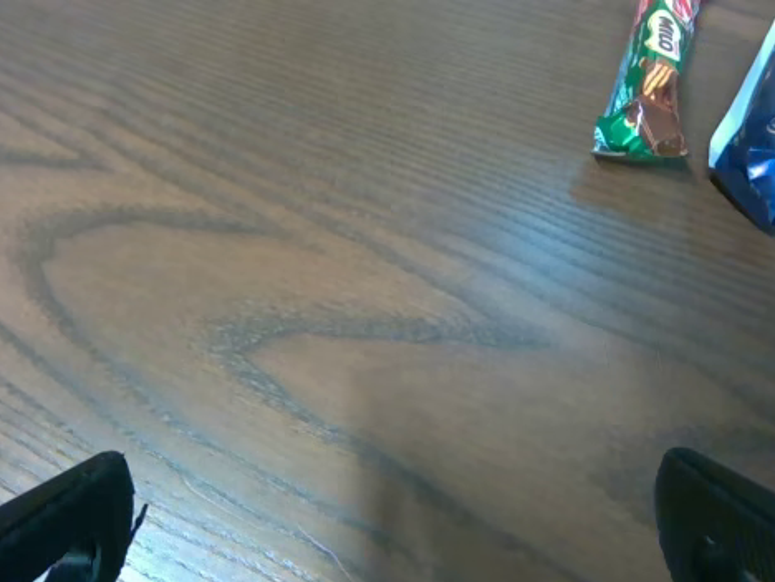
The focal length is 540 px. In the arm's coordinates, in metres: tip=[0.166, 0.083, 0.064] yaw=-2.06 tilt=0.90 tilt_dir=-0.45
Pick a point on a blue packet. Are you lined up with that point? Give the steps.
Blue packet: pixel (772, 130)
Going straight down, the gripper lands at: (398, 526)
Offset right in the picture ≈ 0.134 m
Offset up in the picture ≈ 0.127 m
Picture right, in the arm's axes = (cos(yaw), sin(yaw)) = (cos(-2.06), sin(-2.06)) = (-0.470, -0.883)
Picture up, in the arm's axes = (-sin(yaw), cos(yaw)) = (0.883, -0.470)
Move = offset right × picture right + offset up × picture up = 0.134 × (-0.470, -0.883) + 0.127 × (0.883, -0.470) = (0.049, -0.178) m
New position = tip + move = (0.166, 0.083) + (0.049, -0.178) = (0.215, -0.095) m
Length of the move = √(0.049² + (-0.178)²) = 0.185 m
Lined up (within 0.02 m)? 0.185 ≥ 0.02, so no
